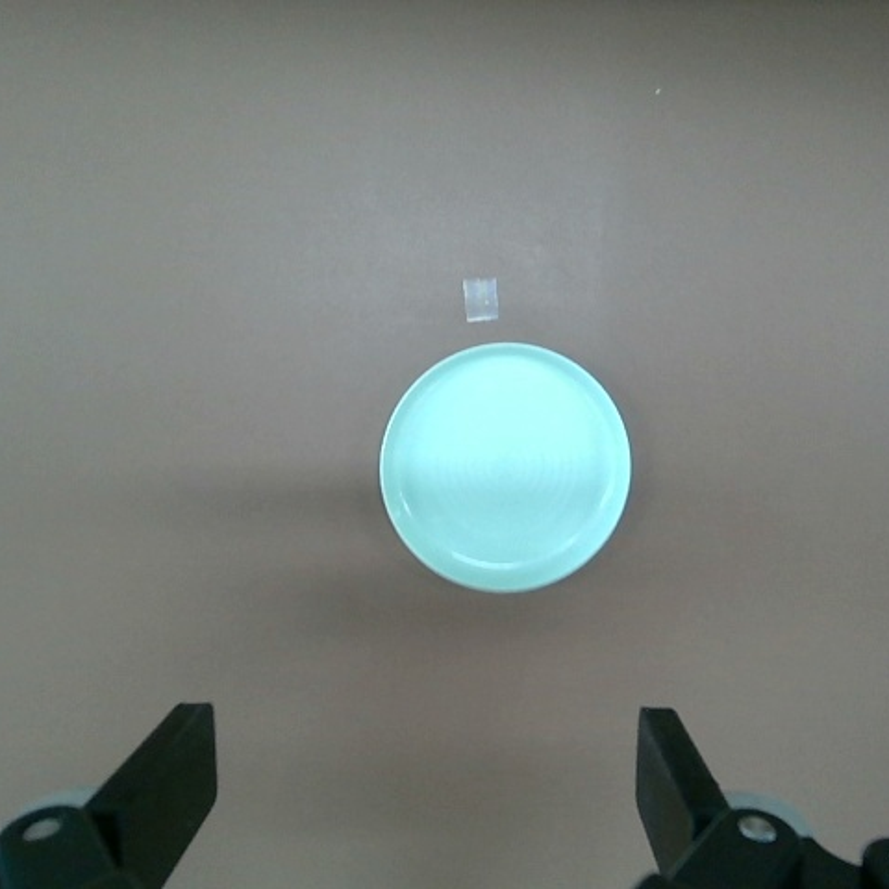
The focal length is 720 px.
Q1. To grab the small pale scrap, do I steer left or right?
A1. Right

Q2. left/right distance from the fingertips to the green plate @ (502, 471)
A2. Right: 0.03 m

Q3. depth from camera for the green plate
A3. Roughly 0.54 m

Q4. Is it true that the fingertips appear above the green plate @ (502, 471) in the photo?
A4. No

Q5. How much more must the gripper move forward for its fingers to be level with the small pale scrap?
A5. Roughly 0.37 m

